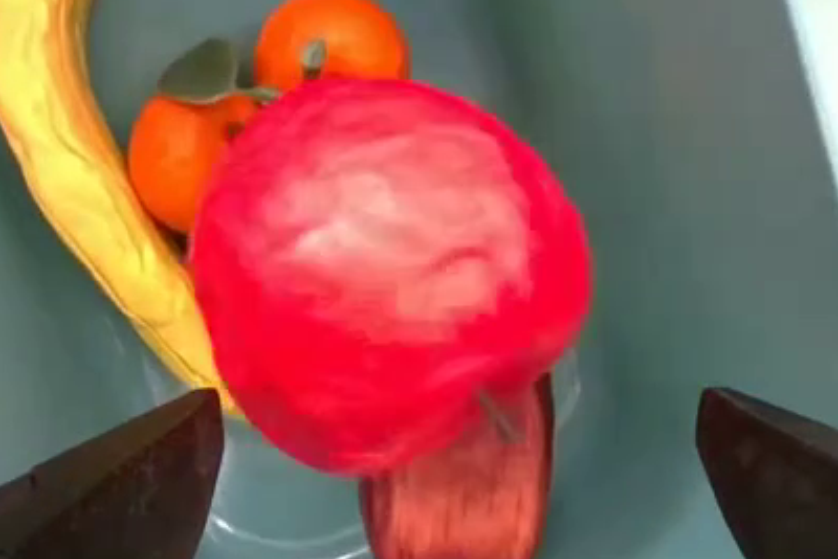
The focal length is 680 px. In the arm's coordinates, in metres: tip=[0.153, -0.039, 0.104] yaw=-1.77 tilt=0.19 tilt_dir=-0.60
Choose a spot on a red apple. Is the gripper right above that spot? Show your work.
Red apple: at (386, 271)
Going straight down, the gripper lands at: (460, 404)
Gap right in the picture: about -0.012 m
Gap up in the picture: about 0.023 m
Picture right, in the arm's axes = (cos(yaw), sin(yaw)) = (cos(-1.77), sin(-1.77)) = (-0.198, -0.980)
Picture up, in the arm's axes = (-sin(yaw), cos(yaw)) = (0.980, -0.198)
Move = gap right * picture right + gap up * picture up = -0.012 * (-0.198, -0.980) + 0.023 * (0.980, -0.198) = (0.025, 0.007) m
Goal = tip + move = (0.153, -0.039) + (0.025, 0.007) = (0.178, -0.032) m
Distance to move = sqrt(0.025^2 + 0.007^2) = 0.026 m
Lined up (within 0.02 m)? 0.026 >= 0.02, so no
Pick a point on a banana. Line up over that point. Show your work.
Banana: at (70, 143)
Going straight down, the gripper lands at: (460, 404)
Gap right in the picture: about -0.091 m
Gap up in the picture: about 0.047 m
Picture right, in the arm's axes = (cos(yaw), sin(yaw)) = (cos(-1.77), sin(-1.77)) = (-0.198, -0.980)
Picture up, in the arm's axes = (-sin(yaw), cos(yaw)) = (0.980, -0.198)
Move = gap right * picture right + gap up * picture up = -0.091 * (-0.198, -0.980) + 0.047 * (0.980, -0.198) = (0.064, 0.080) m
Goal = tip + move = (0.153, -0.039) + (0.064, 0.080) = (0.217, 0.041) m
Distance to move = sqrt(0.064^2 + 0.080^2) = 0.102 m
Lined up already (within 0.02 m)? 0.102 >= 0.02, so no
